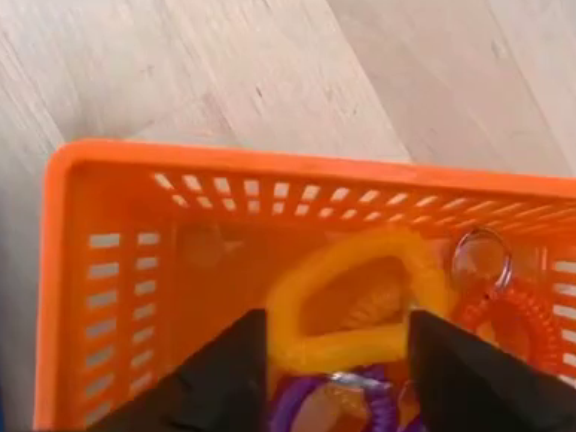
The left-right offset of the orange plastic basket located at (122, 252) with respect to the end effector is 0.06 metres to the left.
To be level with the orange plastic basket located at (122, 252), the gripper must still advance 0.02 metres.
